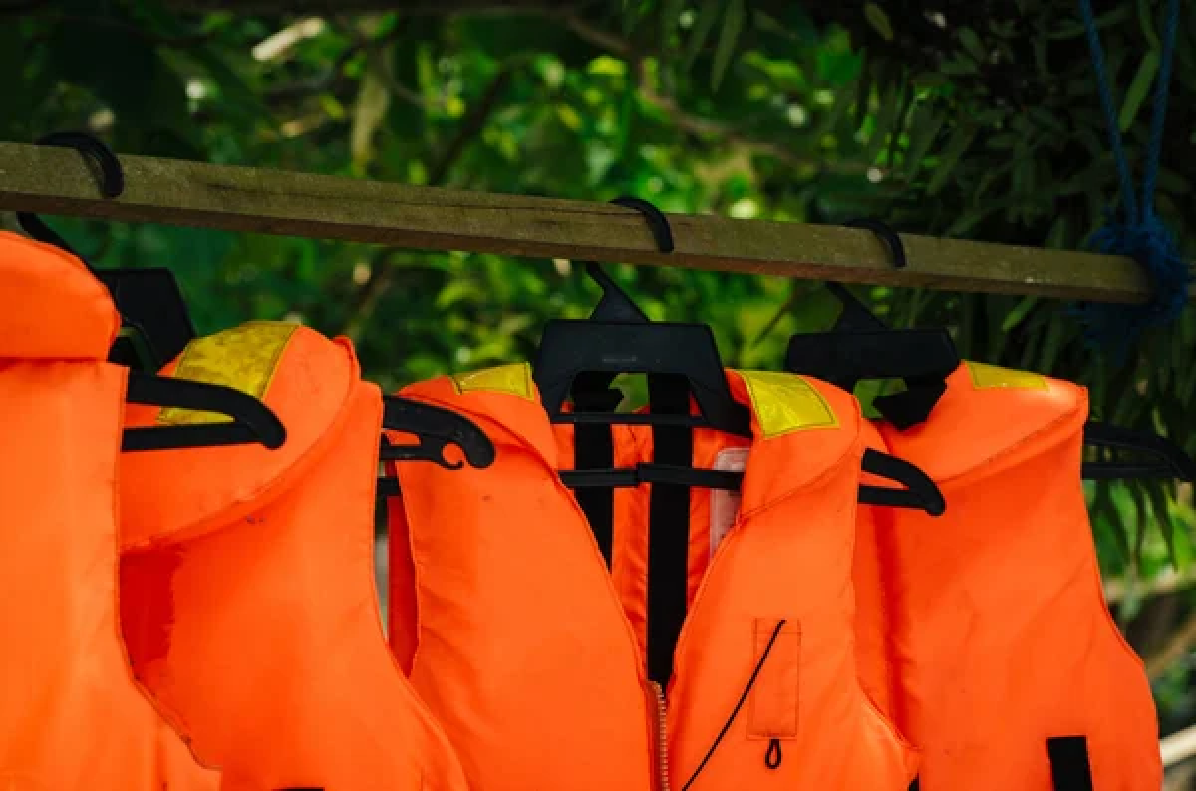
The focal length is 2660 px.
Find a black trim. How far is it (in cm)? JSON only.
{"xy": [668, 530], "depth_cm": 191.1}
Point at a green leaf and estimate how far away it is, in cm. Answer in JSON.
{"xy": [1163, 519], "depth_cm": 255.2}
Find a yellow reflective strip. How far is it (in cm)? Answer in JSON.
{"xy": [232, 365], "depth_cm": 165.4}
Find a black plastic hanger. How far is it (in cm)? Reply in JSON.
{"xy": [712, 365], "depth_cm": 190.2}
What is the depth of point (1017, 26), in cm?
257.7
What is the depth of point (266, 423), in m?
1.609
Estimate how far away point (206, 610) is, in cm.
162.9
